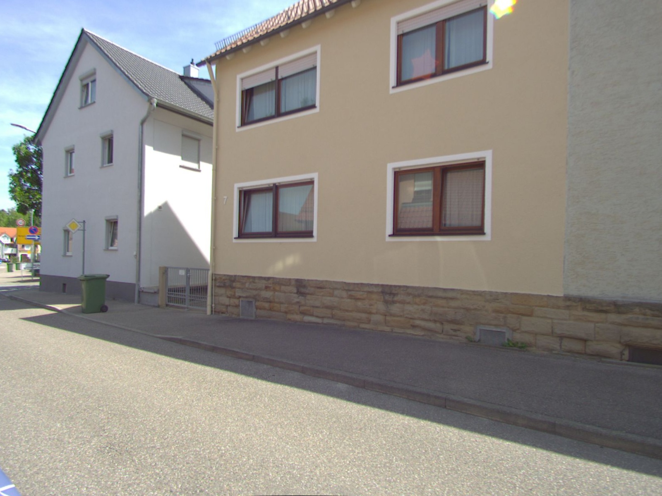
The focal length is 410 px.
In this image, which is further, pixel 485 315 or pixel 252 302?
pixel 252 302

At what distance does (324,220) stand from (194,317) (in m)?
4.94

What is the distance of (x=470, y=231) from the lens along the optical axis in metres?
7.33

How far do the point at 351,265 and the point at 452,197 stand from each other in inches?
91.2

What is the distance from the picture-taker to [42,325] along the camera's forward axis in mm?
9666

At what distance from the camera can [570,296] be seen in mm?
6373

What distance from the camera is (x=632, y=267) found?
19.8 feet

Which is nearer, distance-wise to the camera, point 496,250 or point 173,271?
point 496,250

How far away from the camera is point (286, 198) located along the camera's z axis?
33.1 feet

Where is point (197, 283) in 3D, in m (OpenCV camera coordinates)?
(-4.97, 1.27, 15.00)

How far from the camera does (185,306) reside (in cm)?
1322

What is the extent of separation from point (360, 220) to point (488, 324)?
3.04 metres

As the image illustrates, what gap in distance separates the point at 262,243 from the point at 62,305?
843cm

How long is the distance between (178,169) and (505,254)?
1138cm

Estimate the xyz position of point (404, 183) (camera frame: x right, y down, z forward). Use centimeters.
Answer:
(145, -124, 837)

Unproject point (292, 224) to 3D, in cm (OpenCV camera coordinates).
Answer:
(-94, -56, 991)

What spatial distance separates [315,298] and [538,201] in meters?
4.56

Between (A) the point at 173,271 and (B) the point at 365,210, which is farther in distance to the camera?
(A) the point at 173,271

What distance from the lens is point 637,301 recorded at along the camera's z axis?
5.99 m

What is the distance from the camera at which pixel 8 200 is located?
20303 millimetres

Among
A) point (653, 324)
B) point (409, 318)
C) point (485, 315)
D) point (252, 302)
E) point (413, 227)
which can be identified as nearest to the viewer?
point (653, 324)

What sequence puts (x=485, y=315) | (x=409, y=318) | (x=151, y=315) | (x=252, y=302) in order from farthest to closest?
(x=151, y=315)
(x=252, y=302)
(x=409, y=318)
(x=485, y=315)

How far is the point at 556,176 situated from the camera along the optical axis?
6.56m
